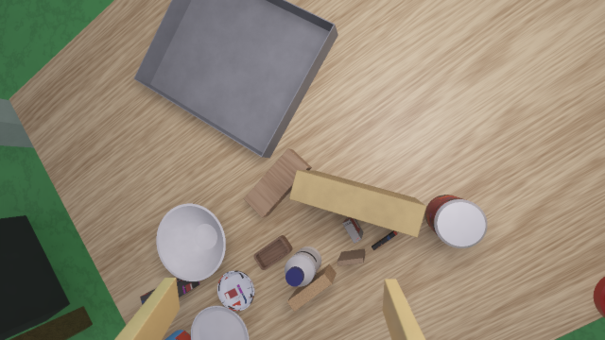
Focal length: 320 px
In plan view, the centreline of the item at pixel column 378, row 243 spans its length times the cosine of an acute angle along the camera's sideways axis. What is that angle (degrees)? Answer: 38 deg
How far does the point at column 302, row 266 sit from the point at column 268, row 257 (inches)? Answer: 5 in
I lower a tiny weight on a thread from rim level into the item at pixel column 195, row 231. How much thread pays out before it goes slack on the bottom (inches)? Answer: 2 in
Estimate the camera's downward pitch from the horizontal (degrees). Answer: 76 deg
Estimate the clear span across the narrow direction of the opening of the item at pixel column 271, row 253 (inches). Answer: 1 in
